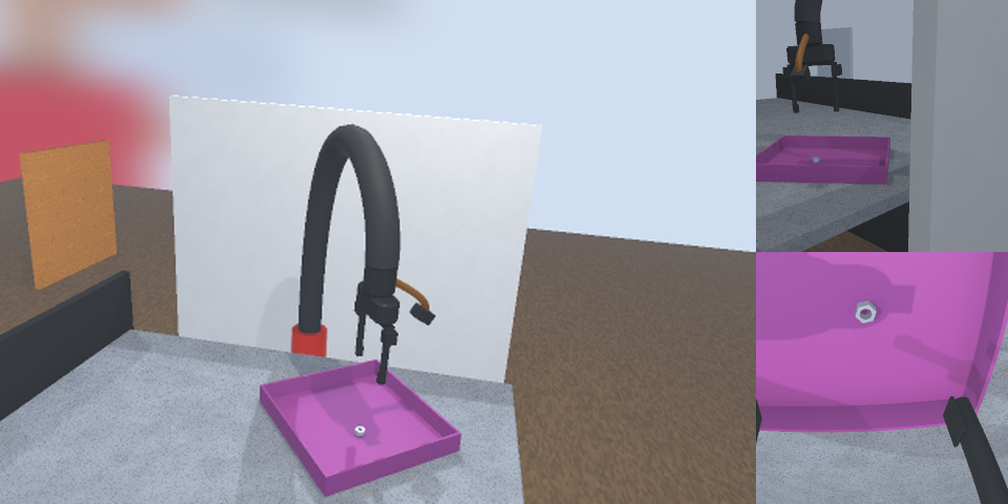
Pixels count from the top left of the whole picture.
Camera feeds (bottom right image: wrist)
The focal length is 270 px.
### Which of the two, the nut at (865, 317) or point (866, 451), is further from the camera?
point (866, 451)

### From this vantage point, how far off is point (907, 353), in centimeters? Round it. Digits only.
27

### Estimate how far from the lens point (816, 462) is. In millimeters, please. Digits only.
405

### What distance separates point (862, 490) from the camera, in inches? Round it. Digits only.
19

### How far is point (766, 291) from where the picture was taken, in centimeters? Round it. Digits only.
21

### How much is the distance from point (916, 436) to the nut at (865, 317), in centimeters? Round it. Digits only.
21

